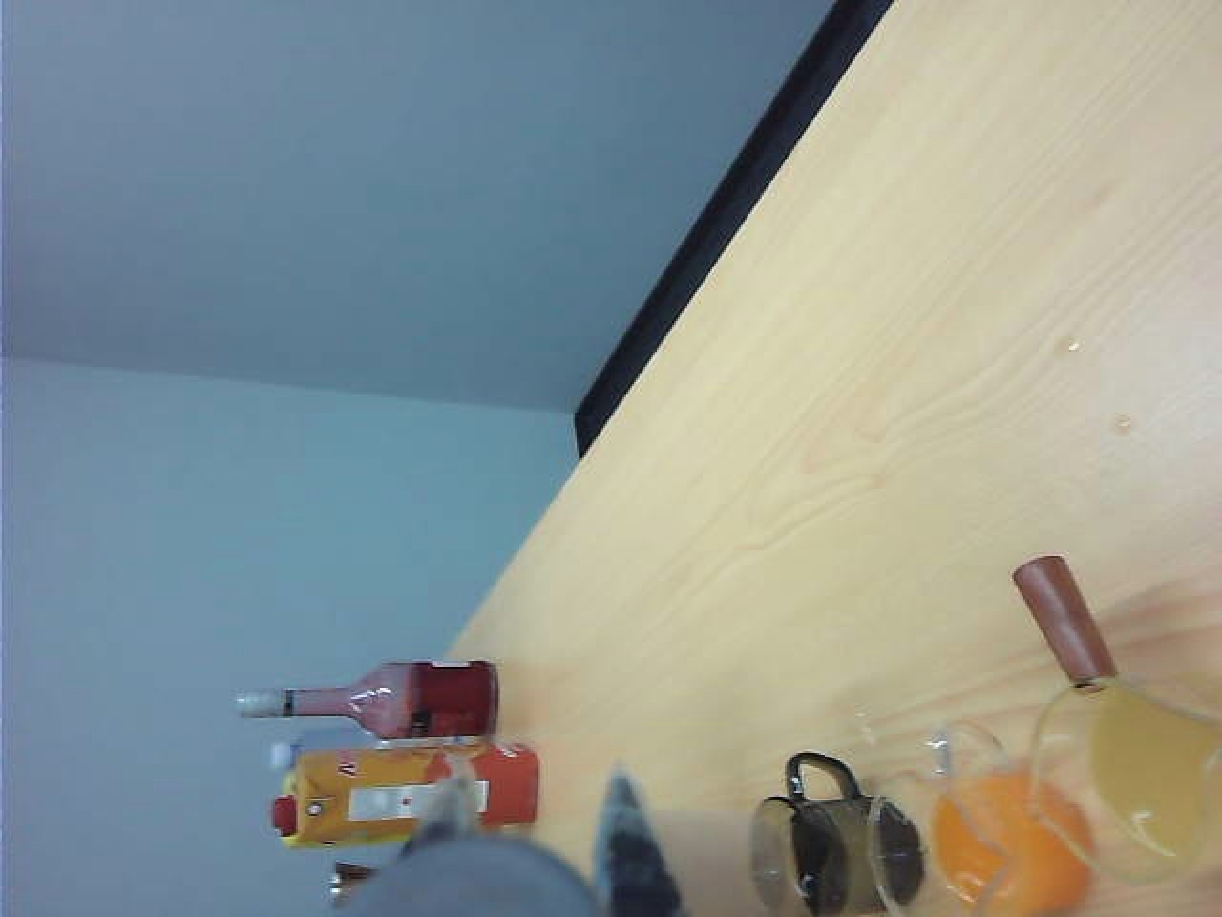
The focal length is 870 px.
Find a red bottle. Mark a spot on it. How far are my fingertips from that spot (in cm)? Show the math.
Where the fingertips would meet: pixel (540, 794), depth ~ 9.6 cm
Red bottle: pixel (380, 698), depth ~ 100.0 cm
Ahead = object depth - fingertip depth = 100.0 - 9.6 = 90.4 cm
Right of the fingertips ~ -26.8 cm
Down from the fingertips ~ 24.1 cm
Straight-line distance = sqrt(ahead**2 + right**2 + down**2) = sqrt(90.4**2 + (-26.8)**2 + 24.1**2) = 97.3 cm
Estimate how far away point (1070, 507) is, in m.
0.348
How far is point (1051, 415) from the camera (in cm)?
35.8
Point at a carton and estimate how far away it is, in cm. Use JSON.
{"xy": [413, 791], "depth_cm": 83.4}
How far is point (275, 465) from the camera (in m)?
2.373
